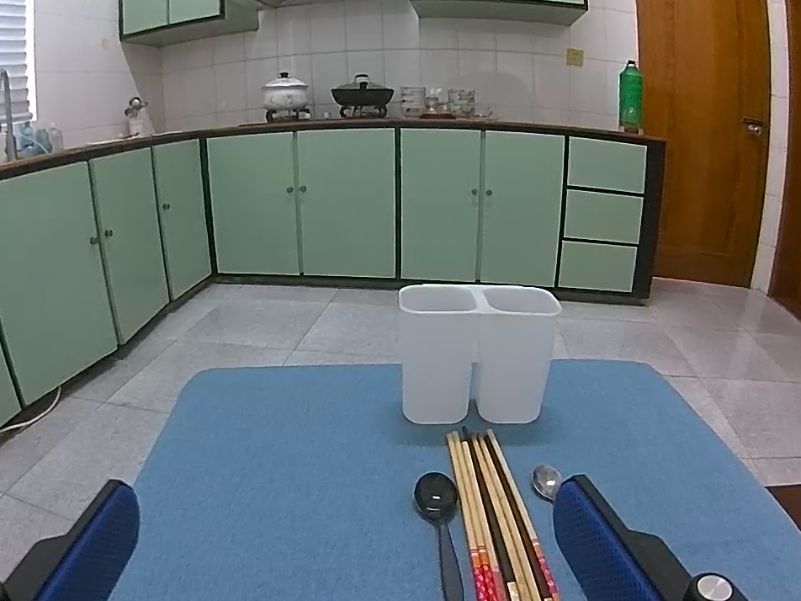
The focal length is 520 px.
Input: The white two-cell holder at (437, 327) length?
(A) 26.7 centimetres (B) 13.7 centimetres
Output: (B)
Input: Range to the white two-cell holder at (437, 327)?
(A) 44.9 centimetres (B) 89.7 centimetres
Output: (A)
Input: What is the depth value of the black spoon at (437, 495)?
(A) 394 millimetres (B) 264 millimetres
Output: (A)
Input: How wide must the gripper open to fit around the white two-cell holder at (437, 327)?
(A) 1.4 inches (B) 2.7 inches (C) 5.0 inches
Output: (B)
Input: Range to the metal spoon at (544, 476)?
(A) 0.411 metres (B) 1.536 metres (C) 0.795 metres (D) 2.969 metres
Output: (A)
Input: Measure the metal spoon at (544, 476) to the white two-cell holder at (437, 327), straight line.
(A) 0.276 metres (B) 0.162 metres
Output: (B)
